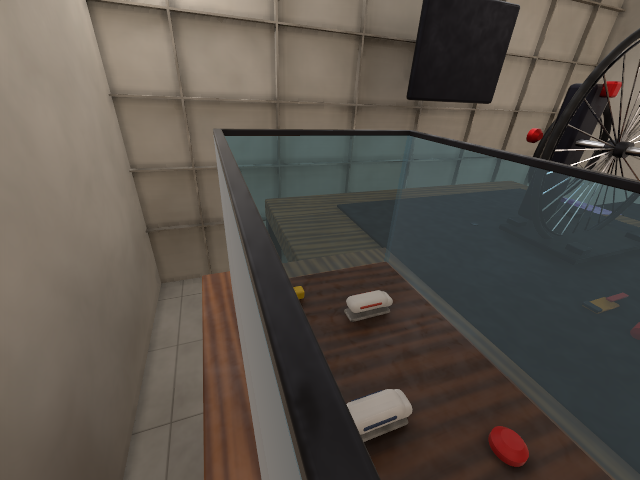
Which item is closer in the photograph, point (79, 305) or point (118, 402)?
point (79, 305)

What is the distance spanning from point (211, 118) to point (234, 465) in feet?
5.76

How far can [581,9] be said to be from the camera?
7.473 feet

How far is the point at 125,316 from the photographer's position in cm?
129.9

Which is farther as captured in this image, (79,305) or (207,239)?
(207,239)

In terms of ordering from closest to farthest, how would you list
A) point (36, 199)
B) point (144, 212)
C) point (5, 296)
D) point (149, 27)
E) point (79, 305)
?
point (5, 296), point (36, 199), point (79, 305), point (149, 27), point (144, 212)

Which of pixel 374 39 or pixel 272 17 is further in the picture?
pixel 374 39

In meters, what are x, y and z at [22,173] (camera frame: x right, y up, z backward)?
(-0.763, 0.171, -0.722)

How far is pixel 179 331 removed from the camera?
170.1cm

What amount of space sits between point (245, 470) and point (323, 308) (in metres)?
0.42

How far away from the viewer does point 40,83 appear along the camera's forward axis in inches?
33.73

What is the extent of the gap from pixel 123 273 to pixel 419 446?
1412mm

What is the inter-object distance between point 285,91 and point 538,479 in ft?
6.50

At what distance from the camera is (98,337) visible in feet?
3.32

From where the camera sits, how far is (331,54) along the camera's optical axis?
70.50 inches

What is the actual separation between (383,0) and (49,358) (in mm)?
2345

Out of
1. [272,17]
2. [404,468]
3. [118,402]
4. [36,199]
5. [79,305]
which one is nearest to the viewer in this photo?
[404,468]

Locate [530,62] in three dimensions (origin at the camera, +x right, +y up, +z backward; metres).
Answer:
(1.750, 1.476, -2.339)

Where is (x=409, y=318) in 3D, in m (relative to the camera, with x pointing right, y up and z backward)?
(0.258, -0.226, -0.811)

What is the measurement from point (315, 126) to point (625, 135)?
1.55 meters

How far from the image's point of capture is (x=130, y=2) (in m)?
1.34

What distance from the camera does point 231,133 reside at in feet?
2.23

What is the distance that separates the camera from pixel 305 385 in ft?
0.34
